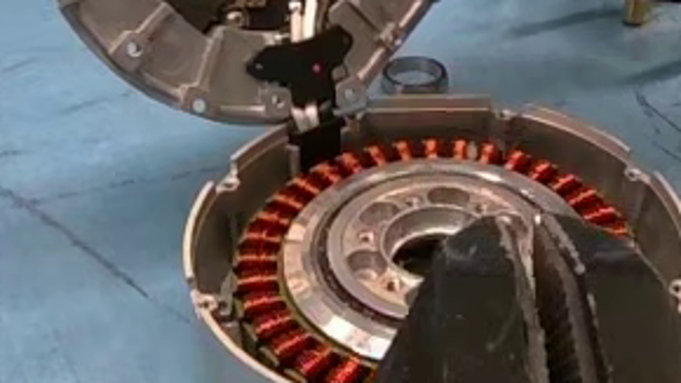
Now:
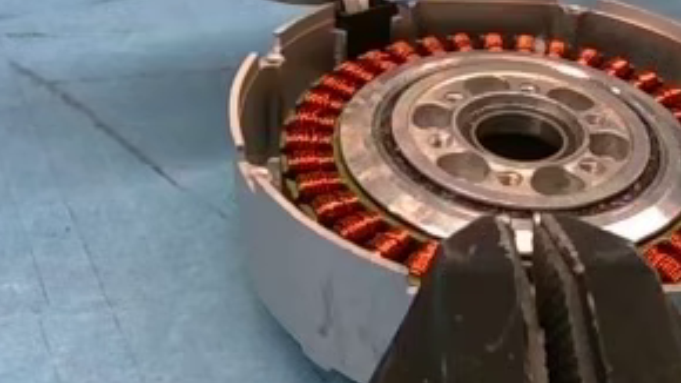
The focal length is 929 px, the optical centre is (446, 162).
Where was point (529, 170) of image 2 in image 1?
hidden
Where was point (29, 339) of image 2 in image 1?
out of view
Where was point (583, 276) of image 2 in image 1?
on the gripper
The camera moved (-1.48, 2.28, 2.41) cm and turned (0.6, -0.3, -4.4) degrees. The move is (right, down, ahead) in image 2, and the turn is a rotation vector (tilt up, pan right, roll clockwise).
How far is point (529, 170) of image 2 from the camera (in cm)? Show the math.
In image 1: hidden, so can't triangulate
Depth by eye ≈ 14.8 cm
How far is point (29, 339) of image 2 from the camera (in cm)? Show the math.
In image 1: out of view, so can't triangulate
Depth by eye ≈ 14.7 cm
